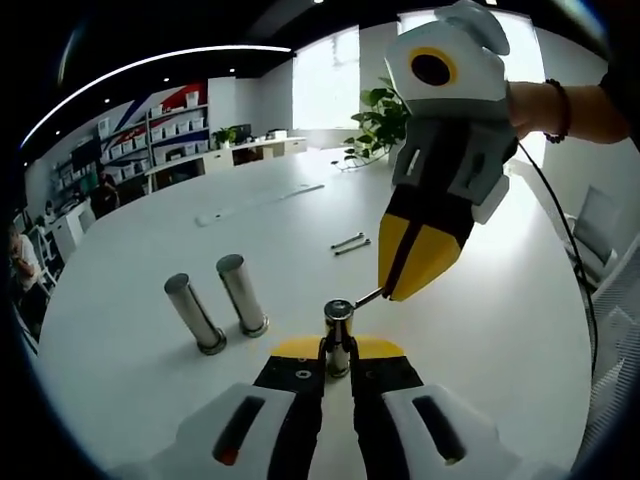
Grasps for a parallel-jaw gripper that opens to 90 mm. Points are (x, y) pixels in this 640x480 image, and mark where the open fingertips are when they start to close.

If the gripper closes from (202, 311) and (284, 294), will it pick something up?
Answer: No

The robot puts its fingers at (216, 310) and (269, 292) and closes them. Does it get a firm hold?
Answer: Yes

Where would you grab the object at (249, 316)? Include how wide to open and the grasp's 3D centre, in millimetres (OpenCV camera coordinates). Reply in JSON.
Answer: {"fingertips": [[215, 306], [268, 287]], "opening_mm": 42, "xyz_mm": [-65, 38, 138]}

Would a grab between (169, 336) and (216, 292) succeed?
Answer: Yes

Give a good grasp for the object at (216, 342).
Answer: [[172, 329], [217, 301]]

